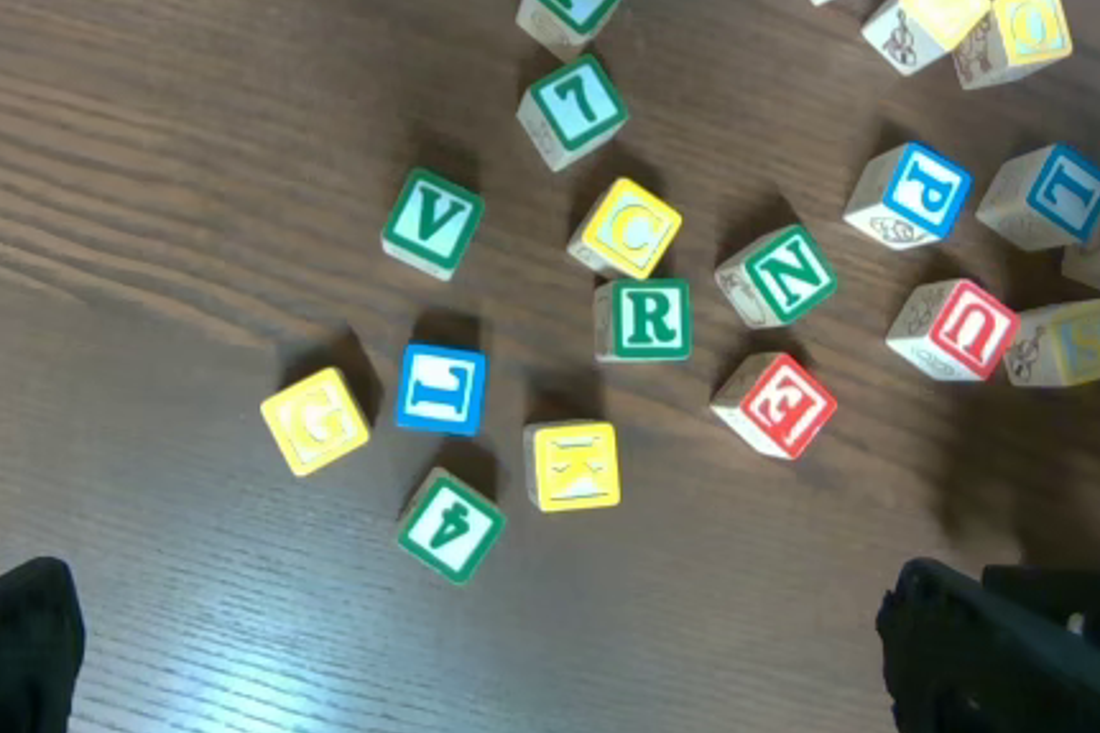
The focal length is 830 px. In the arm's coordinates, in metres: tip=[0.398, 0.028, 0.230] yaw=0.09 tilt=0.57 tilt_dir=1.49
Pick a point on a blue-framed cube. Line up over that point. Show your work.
Blue-framed cube: at (445, 374)
Spot straight below the gripper: (406, 462)
Offset right in the image: about 0.013 m
Offset up in the image: about 0.034 m
Image right, in the arm's axes = (cos(yaw), sin(yaw)) = (cos(0.09), sin(0.09)) = (0.996, 0.090)
Image up, in the arm's axes = (-sin(yaw), cos(yaw)) = (-0.090, 0.996)
Move = offset right * image right + offset up * image up = 0.013 * (0.996, 0.090) + 0.034 * (-0.090, 0.996) = (0.010, 0.035) m
Target = tip + move = (0.398, 0.028) + (0.010, 0.035) = (0.408, 0.063) m
Length of the move = sqrt(0.010^2 + 0.035^2) = 0.036 m
Lined up before the move (within 0.02 m)? 0.036 >= 0.02, so no
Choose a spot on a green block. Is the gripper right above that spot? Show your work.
Green block: at (450, 532)
Spot straight below the gripper: (406, 462)
Offset right in the image: about 0.016 m
Offset up in the image: about -0.024 m
Image right, in the arm's axes = (cos(yaw), sin(yaw)) = (cos(0.09), sin(0.09)) = (0.996, 0.090)
Image up, in the arm's axes = (-sin(yaw), cos(yaw)) = (-0.090, 0.996)
Move = offset right * image right + offset up * image up = 0.016 * (0.996, 0.090) + (-0.024) * (-0.090, 0.996) = (0.018, -0.022) m
Target = tip + move = (0.398, 0.028) + (0.018, -0.022) = (0.416, 0.006) m
Length of the move = sqrt(0.018^2 + (-0.022)^2) = 0.028 m
Lined up (within 0.02 m)? 0.028 >= 0.02, so no
